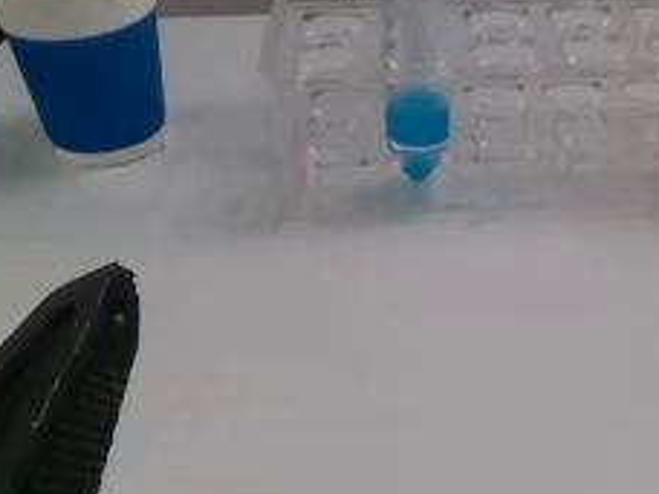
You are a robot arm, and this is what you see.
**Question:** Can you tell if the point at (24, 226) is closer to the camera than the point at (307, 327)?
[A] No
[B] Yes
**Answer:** [A] No

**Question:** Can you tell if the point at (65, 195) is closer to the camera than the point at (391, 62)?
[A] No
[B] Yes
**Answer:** [A] No

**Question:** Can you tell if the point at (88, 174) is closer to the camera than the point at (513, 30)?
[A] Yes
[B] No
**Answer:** [B] No

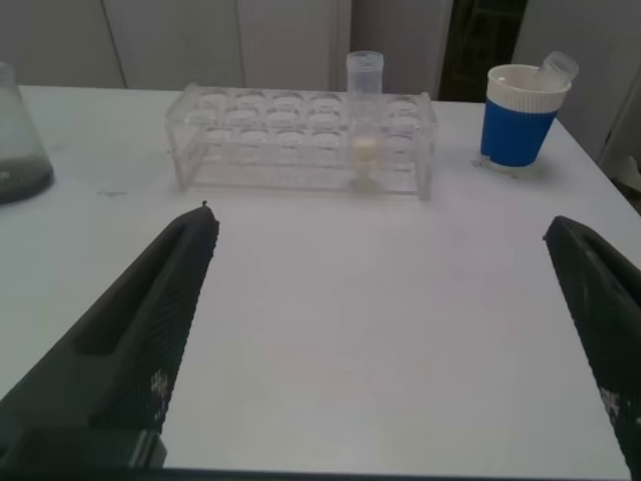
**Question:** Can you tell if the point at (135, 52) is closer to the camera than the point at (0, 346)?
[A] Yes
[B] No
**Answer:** [B] No

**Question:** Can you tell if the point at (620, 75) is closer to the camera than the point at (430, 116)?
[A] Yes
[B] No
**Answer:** [B] No

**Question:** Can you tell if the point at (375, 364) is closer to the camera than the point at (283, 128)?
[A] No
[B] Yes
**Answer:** [B] Yes

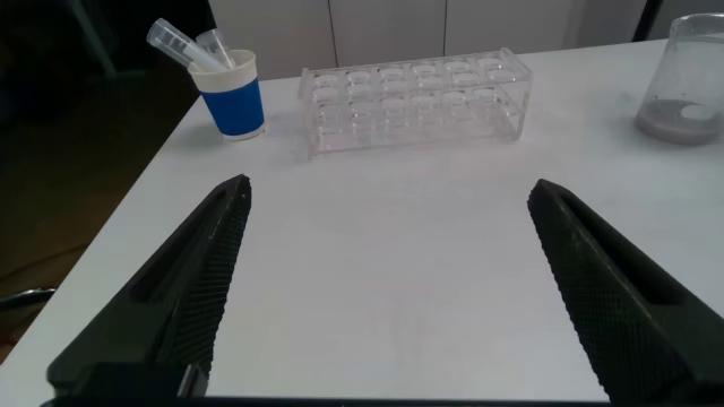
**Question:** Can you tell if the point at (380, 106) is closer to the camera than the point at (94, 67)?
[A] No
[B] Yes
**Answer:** [B] Yes

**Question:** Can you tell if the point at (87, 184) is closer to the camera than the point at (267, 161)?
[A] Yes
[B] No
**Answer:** [B] No

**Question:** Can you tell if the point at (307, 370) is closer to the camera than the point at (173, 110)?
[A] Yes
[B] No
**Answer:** [A] Yes

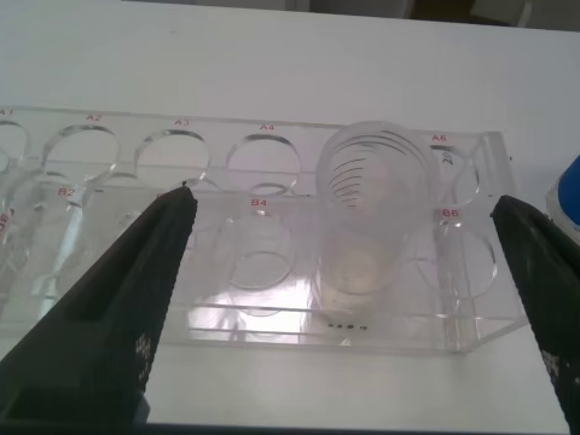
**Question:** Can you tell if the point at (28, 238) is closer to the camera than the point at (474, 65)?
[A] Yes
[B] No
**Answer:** [A] Yes

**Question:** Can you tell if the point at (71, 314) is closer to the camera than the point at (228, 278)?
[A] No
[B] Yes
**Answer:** [B] Yes

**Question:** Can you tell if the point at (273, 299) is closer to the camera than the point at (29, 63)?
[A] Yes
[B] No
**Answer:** [A] Yes

